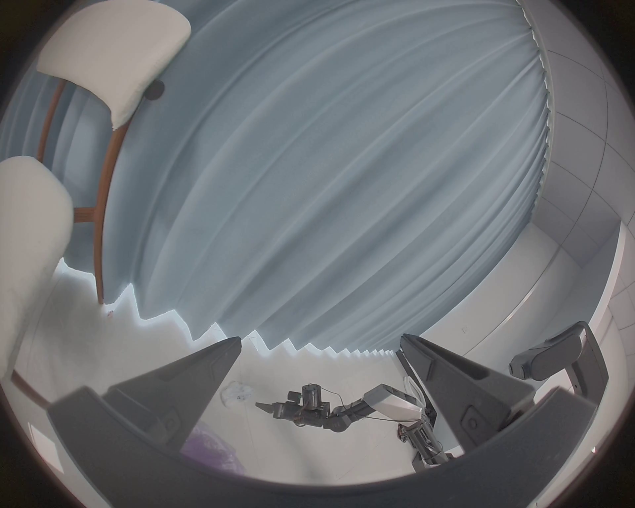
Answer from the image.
Looking through the camera, the spot at pixel (361,173) is about 0.434 metres away.
Looking through the camera, the spot at pixel (383,331) is about 1.244 metres away.
The estimated distance from the spot at pixel (361,173) to the spot at pixel (246,233) is 0.346 metres.
Looking through the camera, the spot at pixel (313,323) is about 0.861 metres away.
The camera sees the spot at pixel (351,116) at a depth of 0.307 metres.
Subtracting the depth of the spot at pixel (223,180) from that of the spot at pixel (246,233) gives 0.103 metres.
The spot at pixel (374,335) sits 1.232 metres from the camera.
